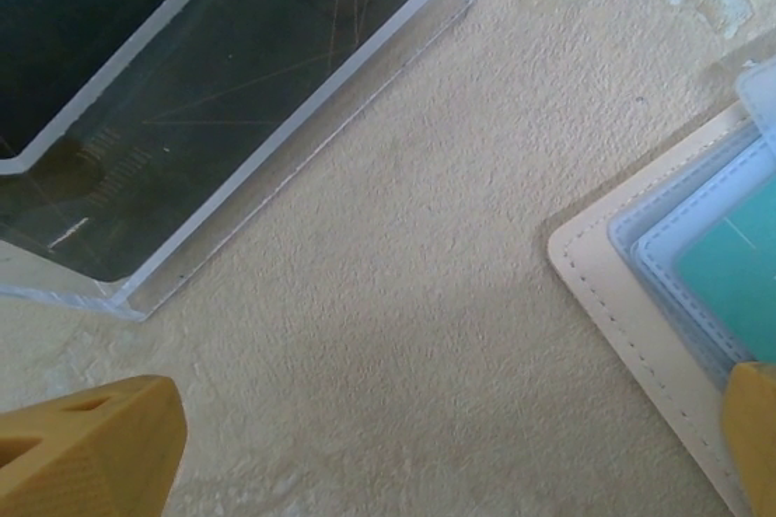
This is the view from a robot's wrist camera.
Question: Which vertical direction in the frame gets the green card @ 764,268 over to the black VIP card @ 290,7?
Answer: up

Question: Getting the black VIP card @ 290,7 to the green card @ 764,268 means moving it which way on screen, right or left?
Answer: right

